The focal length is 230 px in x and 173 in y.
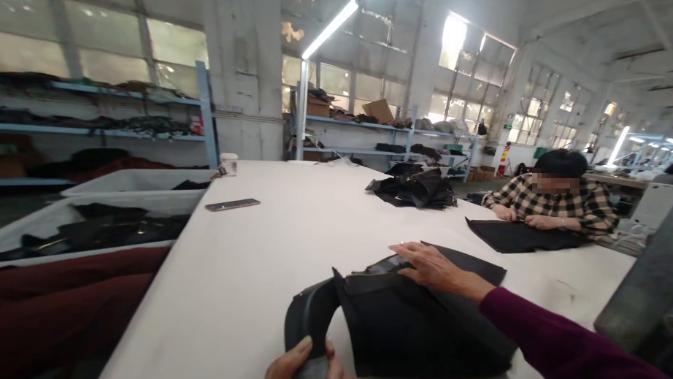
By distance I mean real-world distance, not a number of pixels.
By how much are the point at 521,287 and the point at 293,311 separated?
0.501 metres

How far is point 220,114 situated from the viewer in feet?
12.383

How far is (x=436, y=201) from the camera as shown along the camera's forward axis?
1036mm

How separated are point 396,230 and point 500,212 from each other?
55.3 centimetres

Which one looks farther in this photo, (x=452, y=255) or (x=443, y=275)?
(x=452, y=255)

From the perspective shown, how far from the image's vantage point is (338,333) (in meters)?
0.288

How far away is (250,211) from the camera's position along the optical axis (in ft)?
3.405

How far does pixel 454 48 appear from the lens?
12.960 feet

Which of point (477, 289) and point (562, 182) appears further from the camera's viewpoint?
point (562, 182)

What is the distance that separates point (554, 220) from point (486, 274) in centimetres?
58.4

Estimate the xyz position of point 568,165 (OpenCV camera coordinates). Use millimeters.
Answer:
(945, -132, 718)

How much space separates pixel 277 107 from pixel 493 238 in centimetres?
399.1

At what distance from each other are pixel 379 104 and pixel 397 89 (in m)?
1.101

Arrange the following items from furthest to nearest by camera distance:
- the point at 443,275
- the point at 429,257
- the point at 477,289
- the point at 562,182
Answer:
the point at 562,182
the point at 429,257
the point at 443,275
the point at 477,289

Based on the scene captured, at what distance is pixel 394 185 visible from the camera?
3.663 ft

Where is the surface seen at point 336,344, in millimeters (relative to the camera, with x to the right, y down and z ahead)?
(2, 241, 279)

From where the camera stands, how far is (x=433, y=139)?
4861 millimetres

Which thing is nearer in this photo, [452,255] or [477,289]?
[477,289]

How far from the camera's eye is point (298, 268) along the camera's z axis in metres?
0.590

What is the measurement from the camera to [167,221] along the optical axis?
4.936ft

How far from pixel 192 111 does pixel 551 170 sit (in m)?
4.683

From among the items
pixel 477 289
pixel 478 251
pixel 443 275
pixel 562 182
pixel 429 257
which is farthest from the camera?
pixel 562 182

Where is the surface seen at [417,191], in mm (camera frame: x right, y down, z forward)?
(386, 12, 1037)
